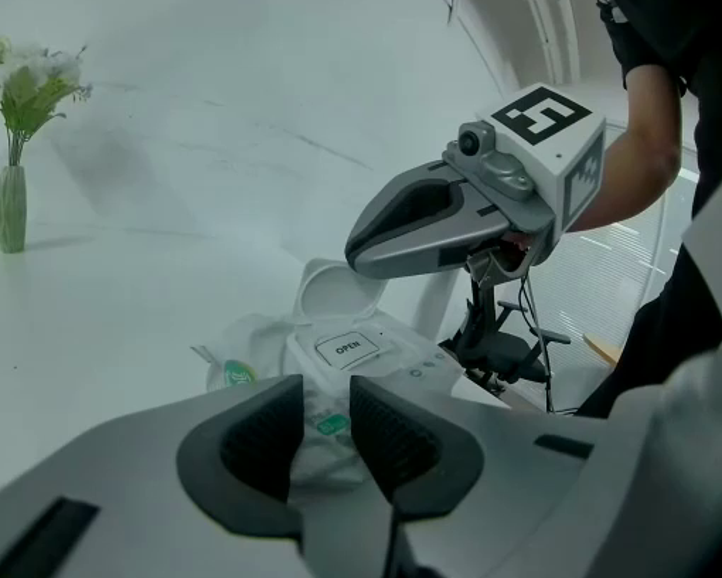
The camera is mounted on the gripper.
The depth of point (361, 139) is 685 millimeters.
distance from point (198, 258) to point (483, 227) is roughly 439 millimeters
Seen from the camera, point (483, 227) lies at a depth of 127 millimeters.
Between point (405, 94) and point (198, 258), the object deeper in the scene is point (405, 94).
